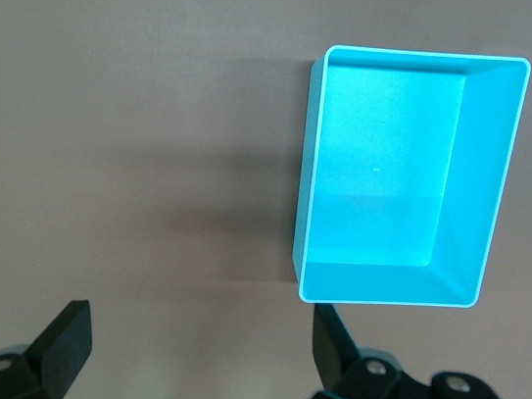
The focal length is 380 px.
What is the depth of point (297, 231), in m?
0.53
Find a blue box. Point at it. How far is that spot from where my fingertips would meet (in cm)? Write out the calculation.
Where the fingertips would meet: pixel (205, 313), depth ≈ 16.4 cm
Blue box: pixel (493, 184), depth ≈ 44.6 cm
Forward = object depth - fingertip depth = 44.6 - 16.4 = 28.2 cm
Right of the fingertips ≈ 32.3 cm
Down from the fingertips ≈ -4.8 cm
Distance = √(forward² + right² + down²) = √(28.2² + 32.3² + (-4.8)²) = 43.1 cm
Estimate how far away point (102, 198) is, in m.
0.55
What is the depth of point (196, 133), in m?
0.53
